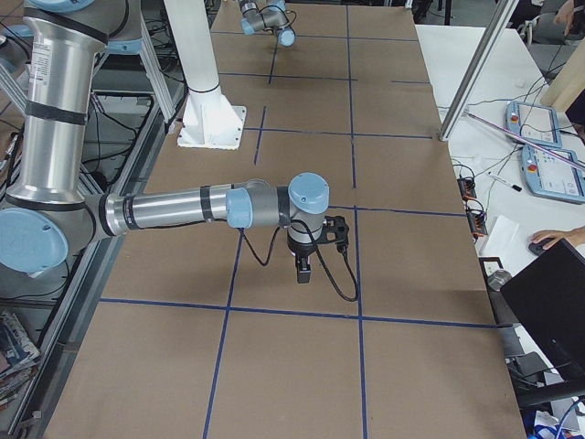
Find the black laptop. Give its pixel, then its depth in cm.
(546, 298), 83.9 cm
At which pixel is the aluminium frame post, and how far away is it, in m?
(498, 21), 1.030 m
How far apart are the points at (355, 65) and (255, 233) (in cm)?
114.0
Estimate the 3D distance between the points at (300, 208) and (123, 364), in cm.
72.0
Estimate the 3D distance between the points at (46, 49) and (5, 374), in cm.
159.8
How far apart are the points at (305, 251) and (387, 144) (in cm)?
87.4
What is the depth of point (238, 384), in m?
0.908
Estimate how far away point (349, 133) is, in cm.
146.6
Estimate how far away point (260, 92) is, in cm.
163.8
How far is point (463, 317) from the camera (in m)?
1.008
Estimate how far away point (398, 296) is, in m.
1.050
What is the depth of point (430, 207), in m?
1.243
